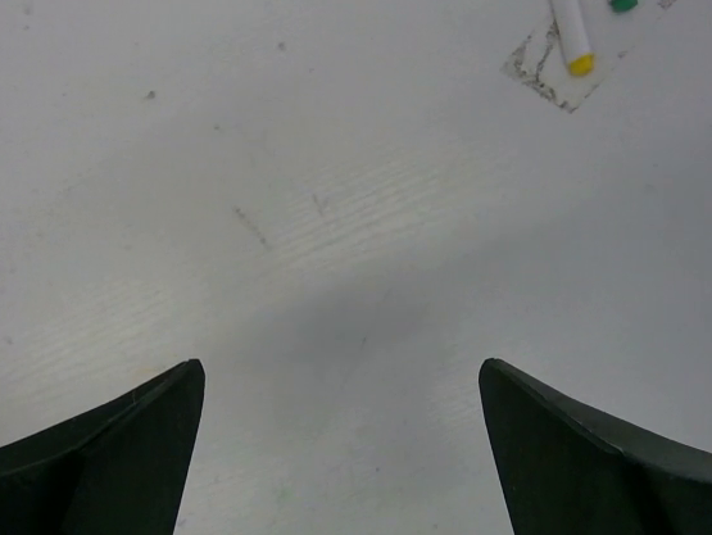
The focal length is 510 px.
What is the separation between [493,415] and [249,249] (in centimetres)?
17.5

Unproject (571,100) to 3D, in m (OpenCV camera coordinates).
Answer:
(0.112, -0.086, 0.266)

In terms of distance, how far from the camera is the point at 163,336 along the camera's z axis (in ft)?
0.910

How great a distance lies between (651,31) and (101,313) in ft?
1.078

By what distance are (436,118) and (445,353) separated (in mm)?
125

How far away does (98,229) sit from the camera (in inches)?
10.93

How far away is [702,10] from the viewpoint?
26.3 cm

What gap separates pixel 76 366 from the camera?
0.280m

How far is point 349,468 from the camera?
27.5 centimetres

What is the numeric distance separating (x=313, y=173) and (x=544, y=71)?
131 millimetres

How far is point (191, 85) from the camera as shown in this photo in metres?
0.274

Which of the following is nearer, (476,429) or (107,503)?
(107,503)

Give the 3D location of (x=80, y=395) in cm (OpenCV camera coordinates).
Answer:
(-15.8, 7.3, 28.0)

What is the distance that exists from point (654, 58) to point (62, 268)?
33.7 cm

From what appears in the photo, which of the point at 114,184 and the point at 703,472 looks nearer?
the point at 703,472

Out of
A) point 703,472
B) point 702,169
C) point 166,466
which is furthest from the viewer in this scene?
point 702,169

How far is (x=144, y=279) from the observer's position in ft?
0.910

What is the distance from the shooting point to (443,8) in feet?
0.878

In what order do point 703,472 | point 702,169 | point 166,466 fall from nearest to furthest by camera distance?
point 703,472 < point 166,466 < point 702,169

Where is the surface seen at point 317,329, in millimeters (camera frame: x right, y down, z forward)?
(-21, 34, 274)

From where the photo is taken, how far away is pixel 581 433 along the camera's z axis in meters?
0.089

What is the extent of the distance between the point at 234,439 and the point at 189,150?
16.1 cm

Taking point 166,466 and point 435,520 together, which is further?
point 435,520
